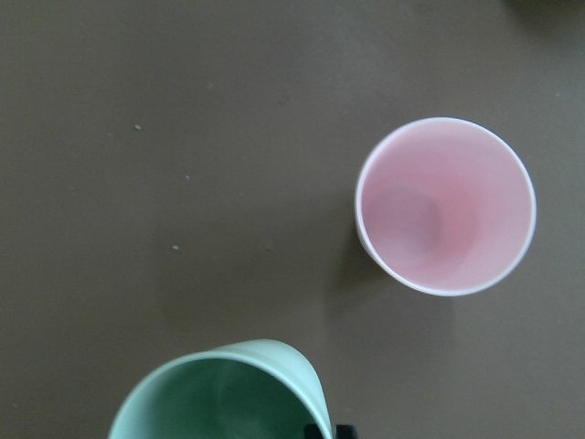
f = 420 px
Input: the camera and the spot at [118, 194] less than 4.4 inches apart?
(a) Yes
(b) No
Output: (b) No
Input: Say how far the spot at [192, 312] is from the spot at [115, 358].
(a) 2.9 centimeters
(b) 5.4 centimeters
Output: (b) 5.4 centimeters
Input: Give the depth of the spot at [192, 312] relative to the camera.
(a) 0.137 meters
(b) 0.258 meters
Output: (b) 0.258 meters
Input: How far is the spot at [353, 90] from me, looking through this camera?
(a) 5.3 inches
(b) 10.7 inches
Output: (b) 10.7 inches
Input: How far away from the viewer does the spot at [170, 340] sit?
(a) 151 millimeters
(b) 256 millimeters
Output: (b) 256 millimeters
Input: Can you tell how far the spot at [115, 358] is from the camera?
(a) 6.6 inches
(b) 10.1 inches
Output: (b) 10.1 inches
